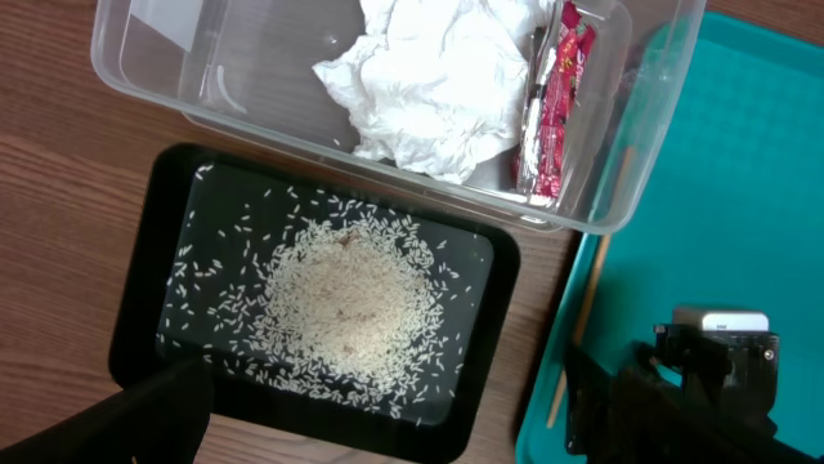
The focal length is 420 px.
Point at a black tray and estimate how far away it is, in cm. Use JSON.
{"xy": [222, 192], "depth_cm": 33.0}
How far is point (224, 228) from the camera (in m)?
0.331
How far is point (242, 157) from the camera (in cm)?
32.8
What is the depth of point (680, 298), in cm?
34.7
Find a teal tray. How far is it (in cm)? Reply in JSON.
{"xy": [716, 246], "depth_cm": 34.5}
